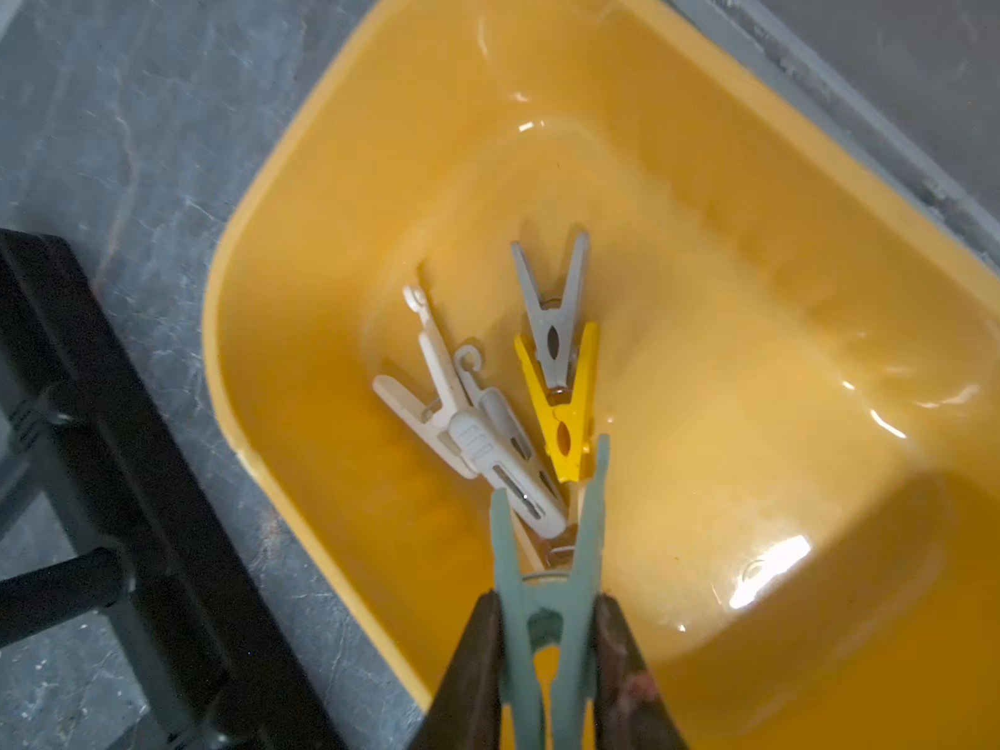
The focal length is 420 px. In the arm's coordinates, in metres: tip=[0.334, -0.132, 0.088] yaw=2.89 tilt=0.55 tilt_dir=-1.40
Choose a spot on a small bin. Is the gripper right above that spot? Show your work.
Small bin: at (255, 272)
Spot straight below the gripper: (558, 615)
Offset right in the image ≈ -0.109 m
Offset up in the image ≈ 0.083 m
Image right, in the arm's axes = (cos(yaw), sin(yaw)) = (cos(2.89), sin(2.89)) = (-0.969, 0.249)
Image up, in the arm's axes = (-sin(yaw), cos(yaw)) = (-0.249, -0.969)
Move = offset right · image right + offset up · image up = -0.109 · (-0.969, 0.249) + 0.083 · (-0.249, -0.969) = (0.085, -0.108) m
Target = tip + move = (0.334, -0.132) + (0.085, -0.108) = (0.419, -0.240) m
Length of the move = √(0.085² + (-0.108)²) = 0.137 m
Lined up (within 0.02 m)? 0.137 ≥ 0.02, so no
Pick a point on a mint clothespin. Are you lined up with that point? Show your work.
Mint clothespin: at (582, 594)
Spot straight below the gripper: (558, 615)
Offset right in the image ≈ 0.006 m
Offset up in the image ≈ 0.005 m
Image right, in the arm's axes = (cos(yaw), sin(yaw)) = (cos(2.89), sin(2.89)) = (-0.969, 0.249)
Image up, in the arm's axes = (-sin(yaw), cos(yaw)) = (-0.249, -0.969)
Move = offset right · image right + offset up · image up = 0.006 · (-0.969, 0.249) + 0.005 · (-0.249, -0.969) = (-0.007, -0.003) m
Target = tip + move = (0.334, -0.132) + (-0.007, -0.003) = (0.327, -0.135) m
Length of the move = √((-0.007)² + (-0.003)²) = 0.008 m
Lined up (within 0.02 m)? 0.008 < 0.02, so yes
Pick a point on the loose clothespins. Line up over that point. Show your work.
Loose clothespins: at (557, 389)
Spot straight below the gripper: (558, 615)
Offset right in the image ≈ -0.015 m
Offset up in the image ≈ 0.048 m
Image right, in the arm's axes = (cos(yaw), sin(yaw)) = (cos(2.89), sin(2.89)) = (-0.969, 0.249)
Image up, in the arm's axes = (-sin(yaw), cos(yaw)) = (-0.249, -0.969)
Move = offset right · image right + offset up · image up = -0.015 · (-0.969, 0.249) + 0.048 · (-0.249, -0.969) = (0.003, -0.050) m
Target = tip + move = (0.334, -0.132) + (0.003, -0.050) = (0.337, -0.182) m
Length of the move = √(0.003² + (-0.050)²) = 0.050 m
Already lined up (within 0.02 m)? 0.050 ≥ 0.02, so no
